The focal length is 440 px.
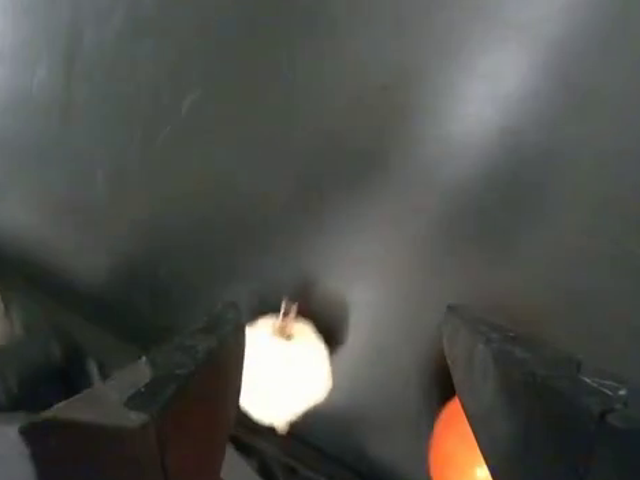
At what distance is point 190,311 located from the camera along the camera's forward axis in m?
0.228

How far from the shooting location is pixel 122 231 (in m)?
0.223

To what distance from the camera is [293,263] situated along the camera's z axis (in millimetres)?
211

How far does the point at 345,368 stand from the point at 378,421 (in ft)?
0.109

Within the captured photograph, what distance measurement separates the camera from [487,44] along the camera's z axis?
173 mm

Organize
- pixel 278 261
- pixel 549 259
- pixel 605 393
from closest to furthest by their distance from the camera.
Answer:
pixel 605 393 < pixel 549 259 < pixel 278 261

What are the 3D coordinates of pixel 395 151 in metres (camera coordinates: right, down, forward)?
(0.032, -0.038, 0.189)

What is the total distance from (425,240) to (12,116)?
213 mm

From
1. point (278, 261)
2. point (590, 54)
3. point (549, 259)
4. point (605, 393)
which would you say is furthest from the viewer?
point (278, 261)

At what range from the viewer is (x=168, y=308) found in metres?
0.230

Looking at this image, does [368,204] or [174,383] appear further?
[368,204]

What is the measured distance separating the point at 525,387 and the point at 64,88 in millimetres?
230

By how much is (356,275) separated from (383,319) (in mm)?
25

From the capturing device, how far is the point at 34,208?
0.755 feet

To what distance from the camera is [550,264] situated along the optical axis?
19.0 cm

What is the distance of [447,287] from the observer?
20.0cm

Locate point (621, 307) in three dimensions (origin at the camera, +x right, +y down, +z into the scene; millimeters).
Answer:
(127, 28, 189)

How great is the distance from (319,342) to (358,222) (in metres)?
0.057

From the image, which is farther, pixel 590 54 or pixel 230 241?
pixel 230 241

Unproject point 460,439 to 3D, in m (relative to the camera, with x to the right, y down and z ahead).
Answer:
(0.053, 0.076, 0.168)

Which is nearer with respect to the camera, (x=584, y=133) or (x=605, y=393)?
(x=605, y=393)

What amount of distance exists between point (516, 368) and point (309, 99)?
5.74 inches

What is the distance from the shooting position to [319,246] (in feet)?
0.676
